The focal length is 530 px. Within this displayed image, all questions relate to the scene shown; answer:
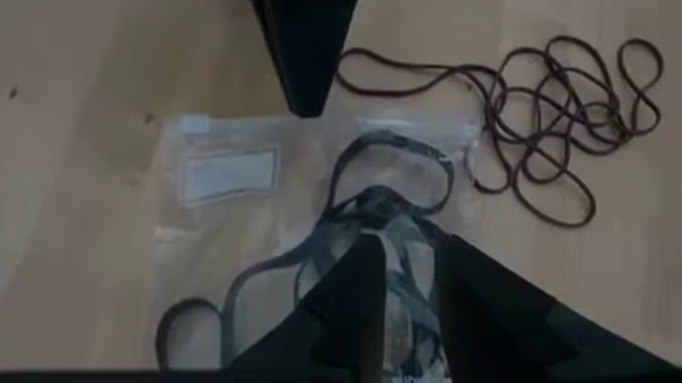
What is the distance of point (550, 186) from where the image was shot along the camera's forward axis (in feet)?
0.92

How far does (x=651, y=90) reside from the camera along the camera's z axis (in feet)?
0.99

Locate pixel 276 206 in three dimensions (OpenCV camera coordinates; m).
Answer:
(-0.032, 0.007, 0.266)

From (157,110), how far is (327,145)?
0.09 m

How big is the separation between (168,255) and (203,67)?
0.10 metres

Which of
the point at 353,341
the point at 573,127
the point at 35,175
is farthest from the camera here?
the point at 573,127

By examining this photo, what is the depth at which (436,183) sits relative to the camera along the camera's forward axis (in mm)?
275

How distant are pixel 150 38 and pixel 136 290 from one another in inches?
5.40

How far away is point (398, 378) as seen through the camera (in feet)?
0.80

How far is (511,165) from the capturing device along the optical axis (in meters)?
0.28

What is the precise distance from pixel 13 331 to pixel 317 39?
0.606 ft

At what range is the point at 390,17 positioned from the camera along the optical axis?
1.002ft

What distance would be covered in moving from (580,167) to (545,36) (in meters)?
0.09

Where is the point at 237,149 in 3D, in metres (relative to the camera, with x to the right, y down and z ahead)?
(-0.053, -0.022, 0.274)

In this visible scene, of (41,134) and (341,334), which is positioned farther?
(41,134)

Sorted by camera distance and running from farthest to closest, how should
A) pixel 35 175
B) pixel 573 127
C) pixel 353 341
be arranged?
1. pixel 573 127
2. pixel 35 175
3. pixel 353 341

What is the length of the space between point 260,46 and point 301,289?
136 millimetres

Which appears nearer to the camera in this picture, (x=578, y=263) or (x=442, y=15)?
(x=578, y=263)

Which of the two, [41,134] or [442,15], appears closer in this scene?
[41,134]

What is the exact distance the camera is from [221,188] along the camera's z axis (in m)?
0.27

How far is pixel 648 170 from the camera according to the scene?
0.937 ft

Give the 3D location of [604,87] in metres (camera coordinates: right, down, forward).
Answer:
(0.154, -0.061, 0.297)

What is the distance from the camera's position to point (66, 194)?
261 mm
